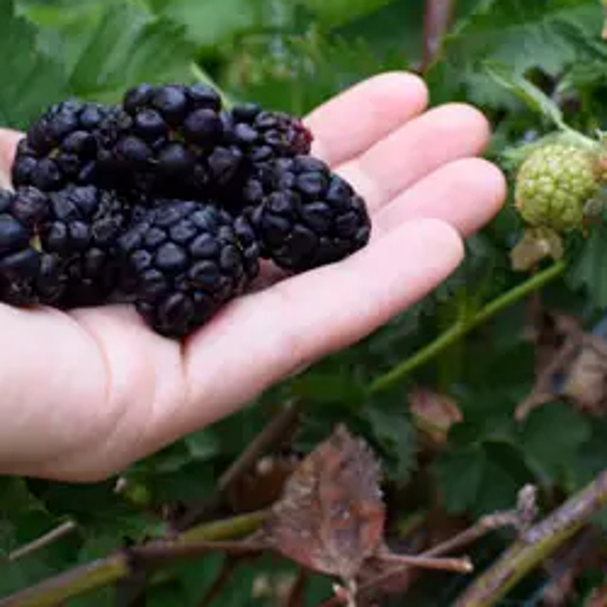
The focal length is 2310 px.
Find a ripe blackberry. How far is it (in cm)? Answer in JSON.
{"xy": [185, 263], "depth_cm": 40.6}
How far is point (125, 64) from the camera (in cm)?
47.2
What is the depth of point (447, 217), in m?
0.43
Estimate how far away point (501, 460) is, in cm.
47.5
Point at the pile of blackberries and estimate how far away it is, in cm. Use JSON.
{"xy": [156, 207], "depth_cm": 43.0}
